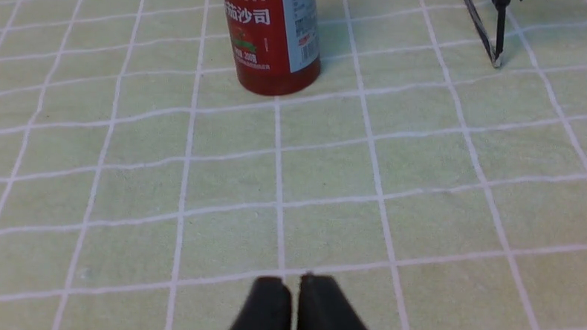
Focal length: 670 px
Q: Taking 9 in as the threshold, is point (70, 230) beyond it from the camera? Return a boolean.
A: True
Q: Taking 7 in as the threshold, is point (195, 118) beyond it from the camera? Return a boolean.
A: True
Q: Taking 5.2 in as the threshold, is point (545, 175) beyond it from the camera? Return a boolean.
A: True
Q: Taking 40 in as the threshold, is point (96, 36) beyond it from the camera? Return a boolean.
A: False
